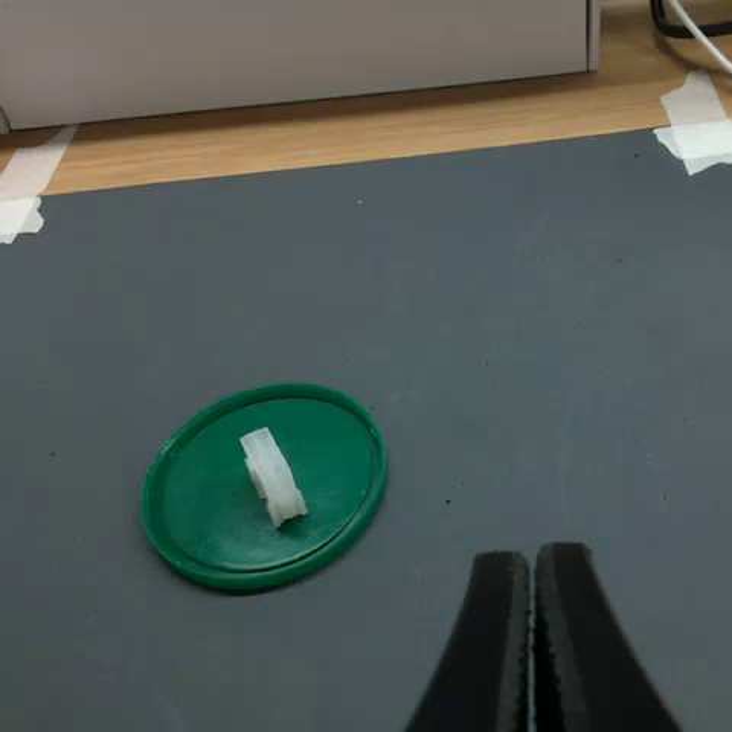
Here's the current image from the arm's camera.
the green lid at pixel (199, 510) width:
8.6 centimeters
